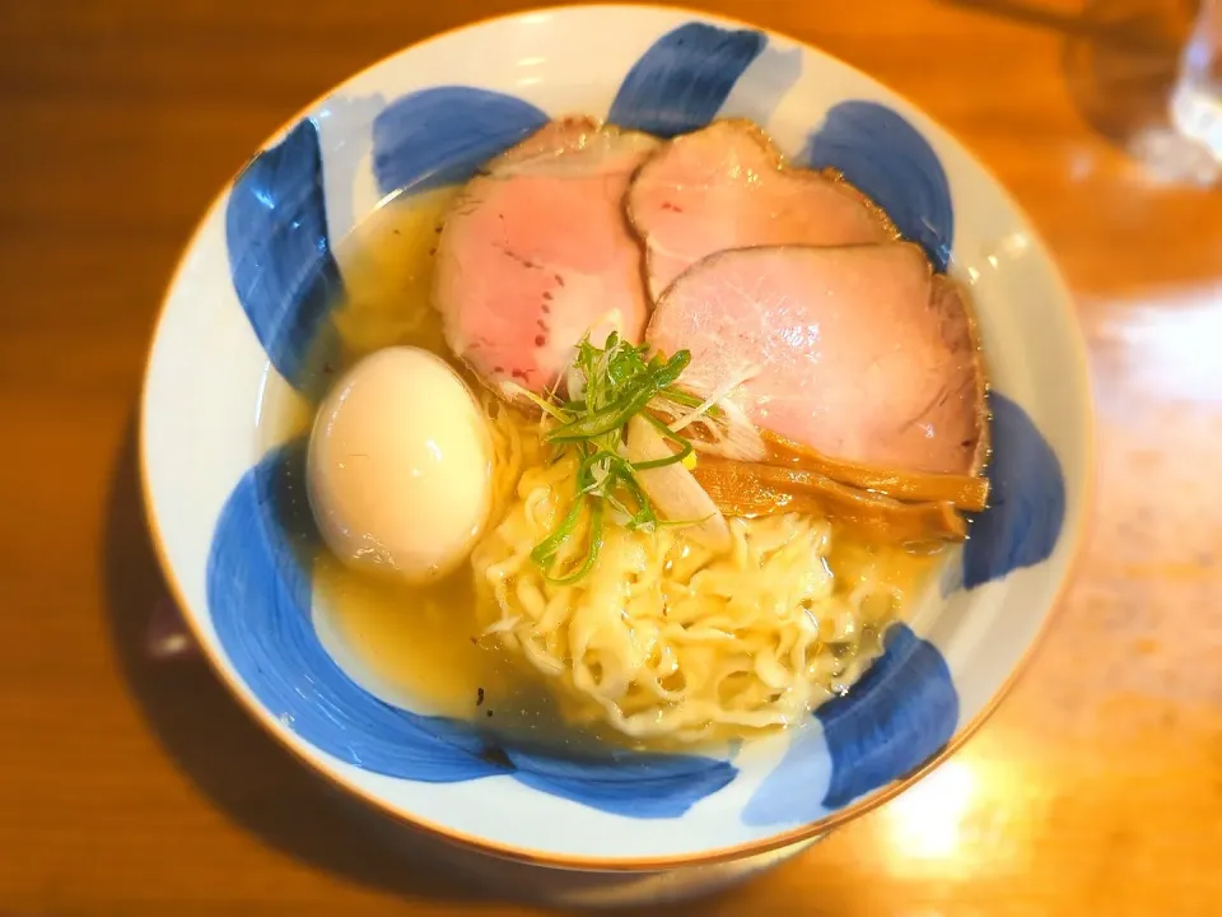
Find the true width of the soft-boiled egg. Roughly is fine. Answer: The soft-boiled egg: about 4 centimetres.
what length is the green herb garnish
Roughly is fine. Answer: Maybe 6 centimetres.
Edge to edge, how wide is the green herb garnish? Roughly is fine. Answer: roughly 4 centimetres
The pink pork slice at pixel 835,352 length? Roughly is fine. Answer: Estimated 8 centimetres.
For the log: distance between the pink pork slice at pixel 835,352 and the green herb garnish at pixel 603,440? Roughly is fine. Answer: ~7 centimetres
